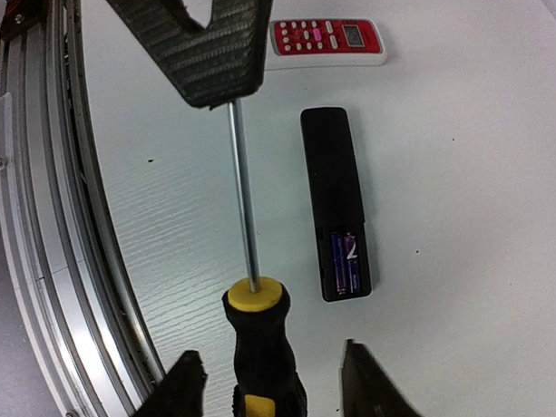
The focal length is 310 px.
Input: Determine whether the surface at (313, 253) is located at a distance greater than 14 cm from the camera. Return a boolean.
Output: True
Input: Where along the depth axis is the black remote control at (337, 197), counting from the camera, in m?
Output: 0.232
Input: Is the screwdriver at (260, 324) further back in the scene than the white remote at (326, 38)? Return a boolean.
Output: False
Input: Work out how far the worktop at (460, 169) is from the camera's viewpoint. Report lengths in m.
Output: 0.256
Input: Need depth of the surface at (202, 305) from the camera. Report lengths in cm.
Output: 22.5
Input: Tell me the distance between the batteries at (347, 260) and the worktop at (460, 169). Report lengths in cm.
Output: 14.3
